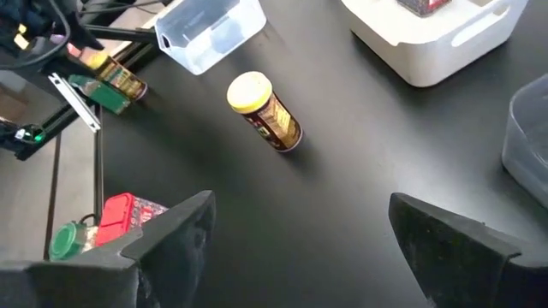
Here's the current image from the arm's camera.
Relative to the hand, does the white plastic bin seen at (426, 46) fall on the left or right?
right

how to center the jaws on the yellow-lidded spice jar seen at (252, 97)? left or right, up or down, how much
I need it in cm. Number only. Count right and up as positive.
-3.9, 1.1

how much further forward from the gripper tips to the white plastic bin seen at (426, 46)
I need it in cm. Number only.
19.2

Does the TCP fall short of the yellow-lidded spice jar seen at (252, 97) after 9 centimetres along its heading? (yes/no)
Yes.

